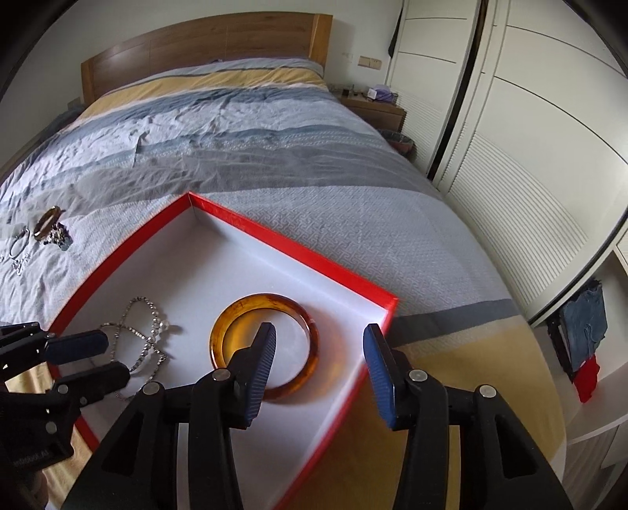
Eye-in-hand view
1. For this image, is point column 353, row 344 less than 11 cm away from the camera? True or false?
False
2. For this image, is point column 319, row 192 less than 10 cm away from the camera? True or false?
False
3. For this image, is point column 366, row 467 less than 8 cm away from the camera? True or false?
False
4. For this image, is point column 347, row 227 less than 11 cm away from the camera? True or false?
False
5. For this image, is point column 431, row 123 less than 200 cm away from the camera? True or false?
True
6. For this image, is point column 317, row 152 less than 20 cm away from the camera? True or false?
False
